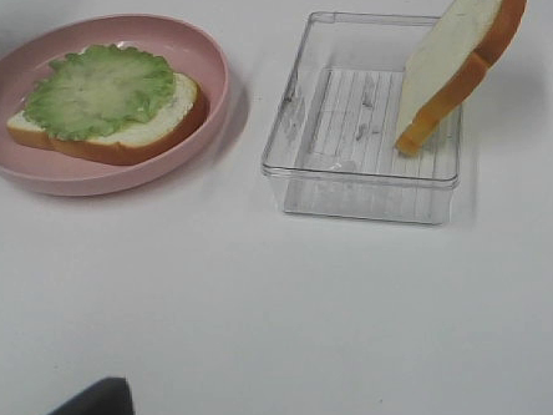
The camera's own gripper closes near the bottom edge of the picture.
does the plate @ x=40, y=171 fall within 20cm of gripper tips
Format: JSON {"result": false}
The bread slice @ x=450, y=62 closer than 60cm to the fingertips? Format: JSON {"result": true}
